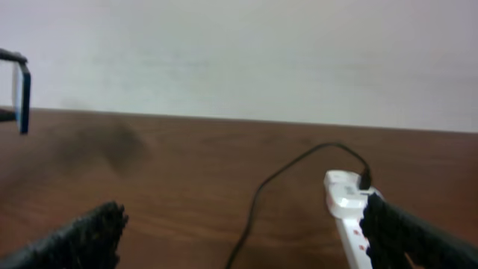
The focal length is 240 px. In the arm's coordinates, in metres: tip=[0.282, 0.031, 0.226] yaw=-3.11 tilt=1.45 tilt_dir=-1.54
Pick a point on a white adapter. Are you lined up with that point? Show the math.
White adapter: at (346, 199)
Spot straight below the gripper: below the picture
Gap right in the picture ~ 0.148 m
Gap up in the picture ~ 0.176 m
Picture right, in the arm's axes = (cos(yaw), sin(yaw)) = (cos(-3.11), sin(-3.11)) = (-1.000, -0.032)
Picture up, in the arm's axes = (-sin(yaw), cos(yaw)) = (0.032, -1.000)
Move = gap right * picture right + gap up * picture up = 0.148 * (-1.000, -0.032) + 0.176 * (0.032, -1.000) = (-0.142, -0.181) m
New position = tip + move = (0.282, 0.031) + (-0.142, -0.181) = (0.140, -0.150) m
Length of the move = sqrt((-0.142)**2 + (-0.181)**2) = 0.230 m
Lined up (within 0.02 m)? 0.230 >= 0.02, so no
